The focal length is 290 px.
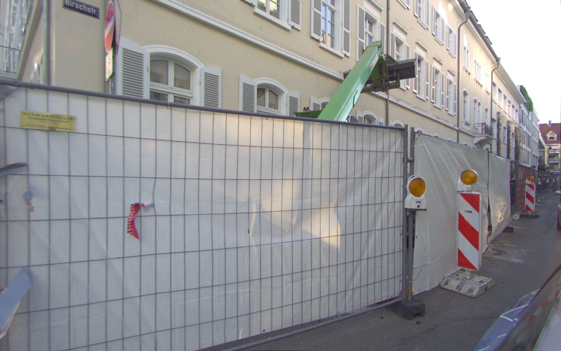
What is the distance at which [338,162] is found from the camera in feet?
9.08

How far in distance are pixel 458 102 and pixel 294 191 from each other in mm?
22940

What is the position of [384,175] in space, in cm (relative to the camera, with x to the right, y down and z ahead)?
(115, 3, 310)

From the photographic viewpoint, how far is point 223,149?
7.52 ft

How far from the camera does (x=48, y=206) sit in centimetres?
178

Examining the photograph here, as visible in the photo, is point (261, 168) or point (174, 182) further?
point (261, 168)

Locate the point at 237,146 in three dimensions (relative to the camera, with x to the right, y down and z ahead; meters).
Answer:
(-0.32, -0.20, 2.34)

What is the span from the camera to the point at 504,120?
35000 millimetres

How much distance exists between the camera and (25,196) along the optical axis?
5.42 feet

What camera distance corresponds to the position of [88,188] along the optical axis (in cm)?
188

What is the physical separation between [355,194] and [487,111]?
32.3 m

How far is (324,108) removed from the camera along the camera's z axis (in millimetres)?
5103

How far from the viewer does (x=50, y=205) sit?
1.79 m

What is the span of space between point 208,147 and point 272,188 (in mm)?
635

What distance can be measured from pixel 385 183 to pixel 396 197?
233mm

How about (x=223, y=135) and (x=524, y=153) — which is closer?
(x=223, y=135)

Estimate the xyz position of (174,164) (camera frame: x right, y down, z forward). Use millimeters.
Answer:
(-749, -53, 2133)

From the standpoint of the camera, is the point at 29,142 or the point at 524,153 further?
the point at 524,153

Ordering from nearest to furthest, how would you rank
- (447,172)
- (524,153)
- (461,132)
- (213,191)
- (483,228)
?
1. (213,191)
2. (447,172)
3. (483,228)
4. (461,132)
5. (524,153)

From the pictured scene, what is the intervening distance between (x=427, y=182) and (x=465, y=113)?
909 inches

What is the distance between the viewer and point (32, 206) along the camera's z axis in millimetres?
1742

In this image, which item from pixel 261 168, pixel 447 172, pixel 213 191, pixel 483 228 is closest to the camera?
pixel 213 191

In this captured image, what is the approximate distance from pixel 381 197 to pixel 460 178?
187 cm
